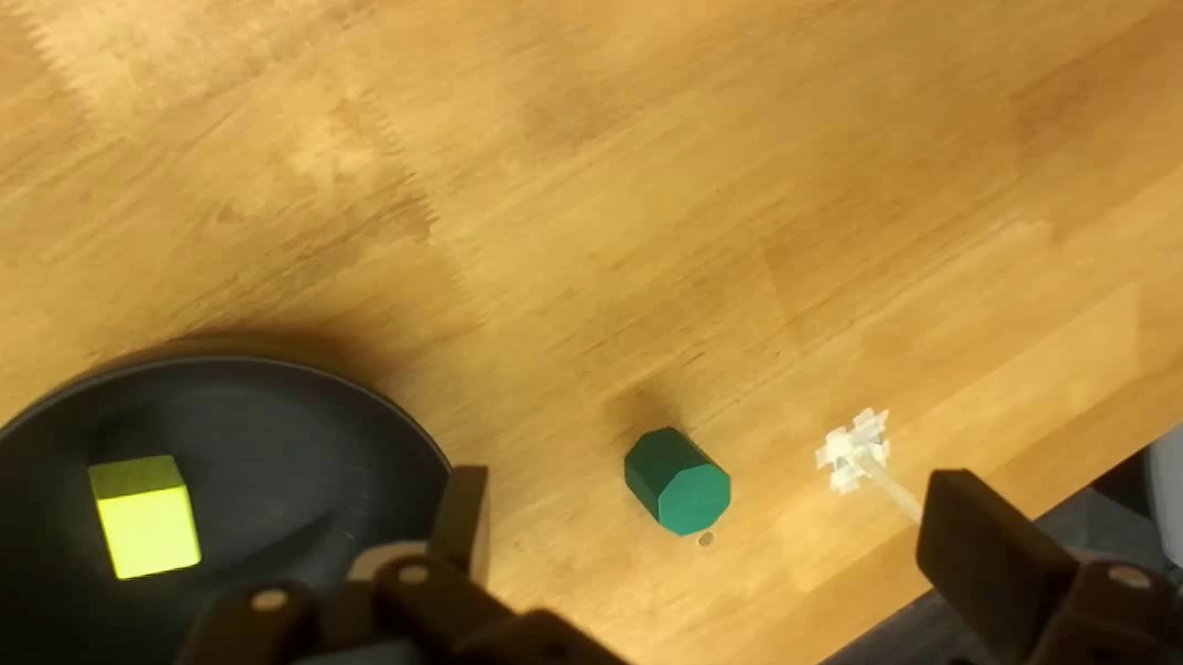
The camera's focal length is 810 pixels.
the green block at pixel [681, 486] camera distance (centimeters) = 37
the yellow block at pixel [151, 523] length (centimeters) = 4
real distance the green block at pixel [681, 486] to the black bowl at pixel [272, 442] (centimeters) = 18
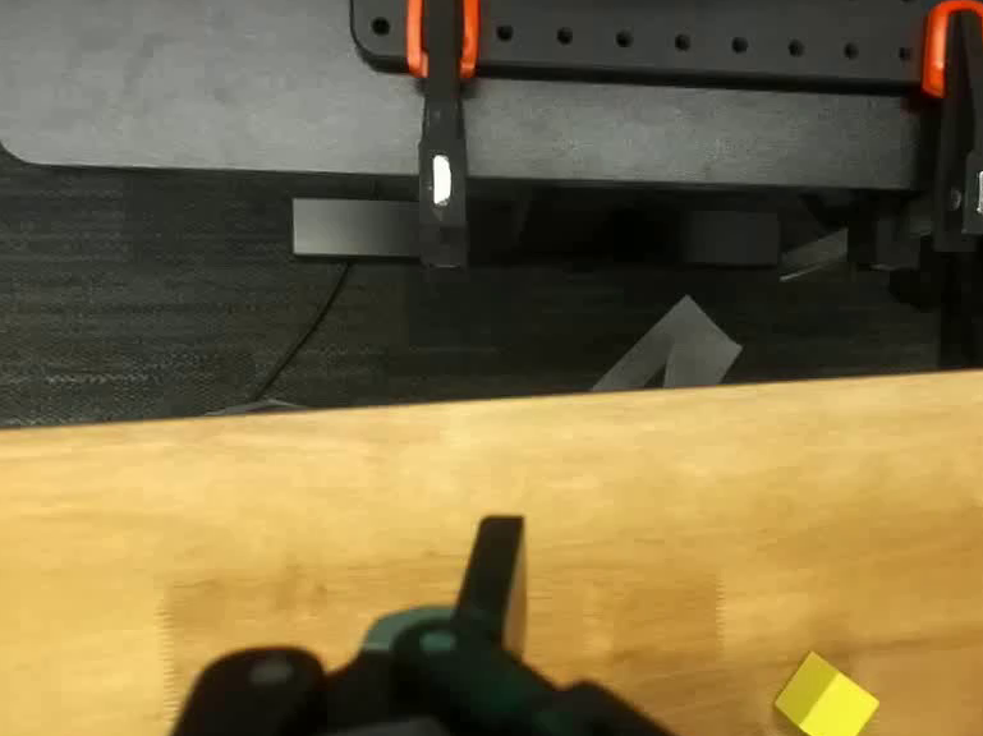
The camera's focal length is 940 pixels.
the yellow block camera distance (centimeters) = 46
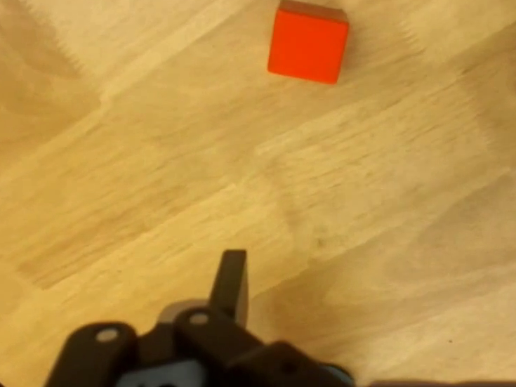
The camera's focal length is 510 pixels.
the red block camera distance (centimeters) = 23
